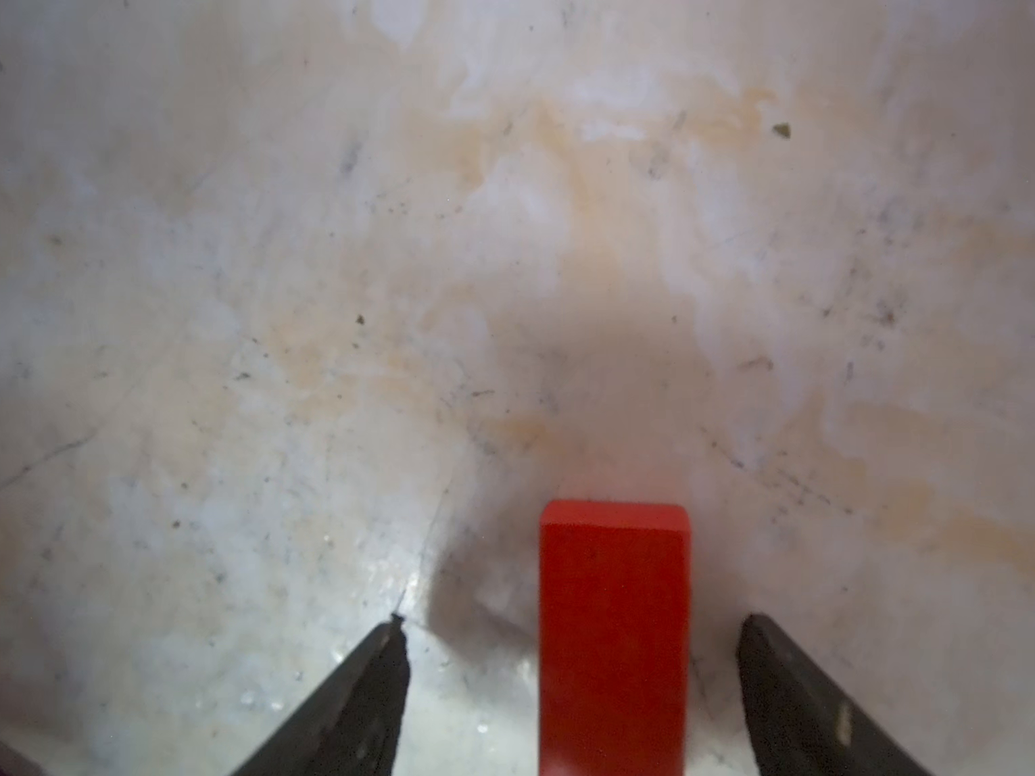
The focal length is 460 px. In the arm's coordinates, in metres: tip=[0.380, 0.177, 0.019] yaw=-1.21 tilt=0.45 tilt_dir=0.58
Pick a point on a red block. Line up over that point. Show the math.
Red block: pixel (612, 633)
Spot straight below the gripper: (567, 660)
Offset right in the picture ≈ 0.009 m
Offset up in the picture ≈ 0.008 m
Picture right, in the arm's axes = (cos(yaw), sin(yaw)) = (cos(-1.21), sin(-1.21)) = (0.353, -0.936)
Picture up, in the arm's axes = (-sin(yaw), cos(yaw)) = (0.936, 0.353)
Move = offset right × picture right + offset up × picture up = 0.009 × (0.353, -0.936) + 0.008 × (0.936, 0.353) = (0.011, -0.006) m
New position = tip + move = (0.380, 0.177) + (0.011, -0.006) = (0.391, 0.171) m
Length of the move = √(0.011² + (-0.006)²) = 0.013 m
Lined up already (within 0.02 m)? 0.013 < 0.02, so yes
